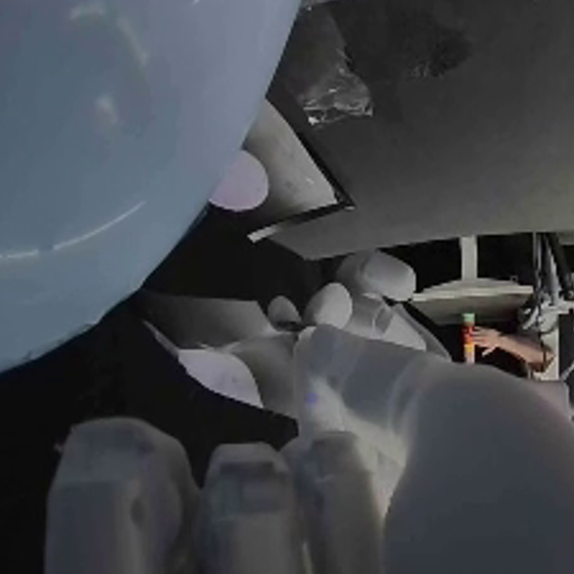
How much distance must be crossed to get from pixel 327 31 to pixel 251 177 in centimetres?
18.3

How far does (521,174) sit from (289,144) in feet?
0.975

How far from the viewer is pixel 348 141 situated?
381 mm

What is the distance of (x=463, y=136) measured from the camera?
34.5cm

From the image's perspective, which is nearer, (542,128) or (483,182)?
(542,128)

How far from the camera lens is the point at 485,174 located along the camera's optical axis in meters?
0.405

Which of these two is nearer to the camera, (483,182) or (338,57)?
(338,57)

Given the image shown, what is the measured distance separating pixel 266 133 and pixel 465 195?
0.976ft

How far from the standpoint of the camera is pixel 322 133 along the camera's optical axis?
0.368 meters

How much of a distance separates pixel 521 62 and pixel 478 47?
0.042 meters

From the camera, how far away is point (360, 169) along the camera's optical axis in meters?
0.435

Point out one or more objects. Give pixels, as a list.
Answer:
- balloon (49, 85)

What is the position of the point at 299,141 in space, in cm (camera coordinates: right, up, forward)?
(0.8, 12.0, 35.6)

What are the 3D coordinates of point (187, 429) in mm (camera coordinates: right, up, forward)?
(-252, -260, 806)

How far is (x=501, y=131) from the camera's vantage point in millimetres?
320

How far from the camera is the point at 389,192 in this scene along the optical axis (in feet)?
1.597

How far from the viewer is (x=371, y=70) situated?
0.929ft
